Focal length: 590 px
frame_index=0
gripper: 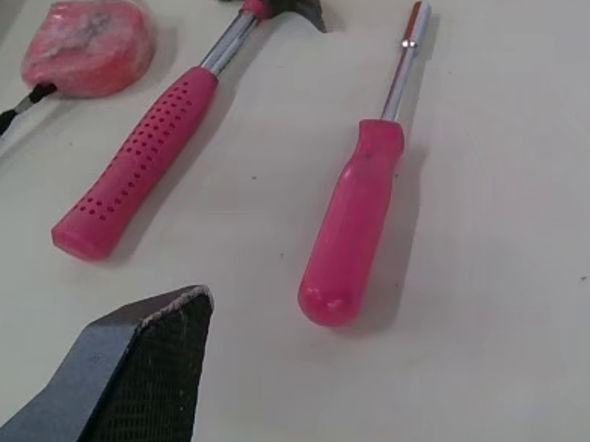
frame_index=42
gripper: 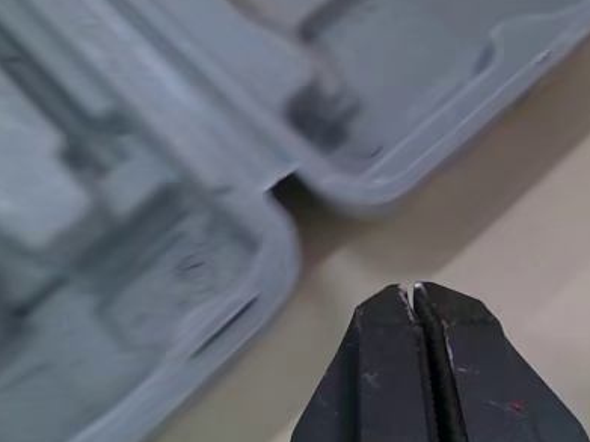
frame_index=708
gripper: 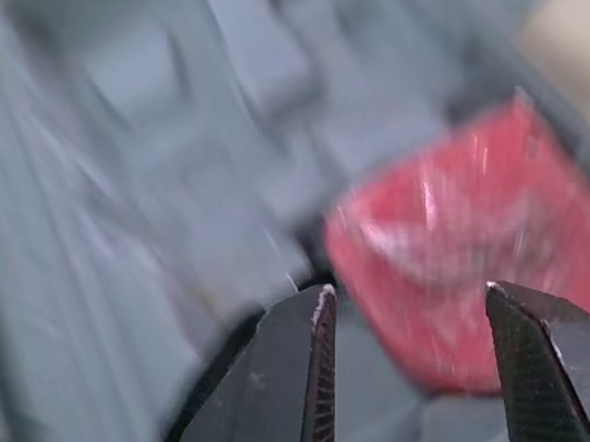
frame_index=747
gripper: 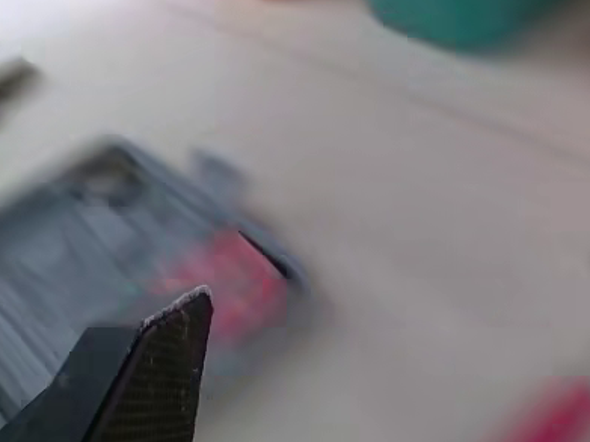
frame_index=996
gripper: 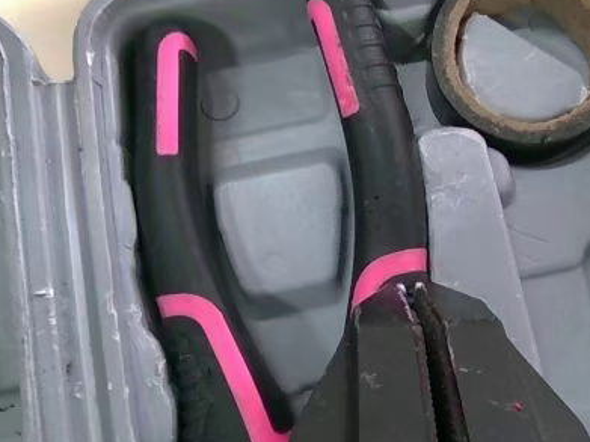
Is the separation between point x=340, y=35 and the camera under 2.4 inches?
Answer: No.
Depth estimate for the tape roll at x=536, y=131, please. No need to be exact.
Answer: 4 inches.
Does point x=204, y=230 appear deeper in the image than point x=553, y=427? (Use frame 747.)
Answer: Yes.
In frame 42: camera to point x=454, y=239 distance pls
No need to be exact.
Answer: 5 inches.
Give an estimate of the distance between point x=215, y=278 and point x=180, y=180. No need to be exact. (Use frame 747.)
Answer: 3 inches.
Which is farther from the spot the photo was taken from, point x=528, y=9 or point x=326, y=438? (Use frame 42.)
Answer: Point x=528, y=9.
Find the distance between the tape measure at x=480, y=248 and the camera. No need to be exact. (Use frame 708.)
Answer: 5 inches.
